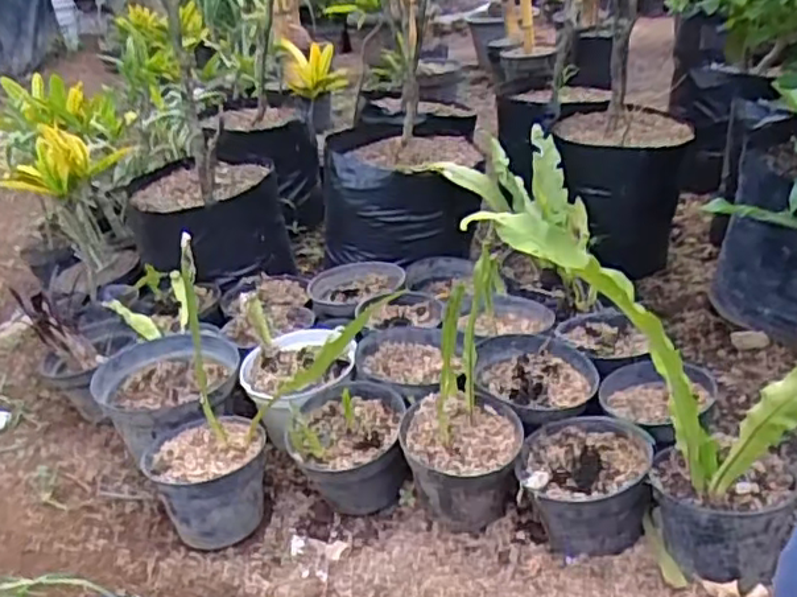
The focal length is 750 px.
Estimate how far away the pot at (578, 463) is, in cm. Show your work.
Edge pixels: (584, 416), (584, 555)
Real size: about 14.1 cm
Size in pixels = 555 - 416 = 139 px
Distance from the camera = focal length * real size / size in pixels = 750 * 14.1 / 139 = 76.1 cm
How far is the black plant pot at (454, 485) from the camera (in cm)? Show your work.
Edge pixels: (478, 393), (478, 531)
Real size: about 14.5 cm
Size in pixels = 531 - 393 = 138 px
Distance from the camera = focal length * real size / size in pixels = 750 * 14.5 / 138 = 78.8 cm
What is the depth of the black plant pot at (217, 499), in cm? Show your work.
Edge pixels: (203, 419), (203, 551)
Real size: about 14.7 cm
Size in pixels = 551 - 419 = 132 px
Distance from the camera = focal length * real size / size in pixels = 750 * 14.7 / 132 = 83.5 cm
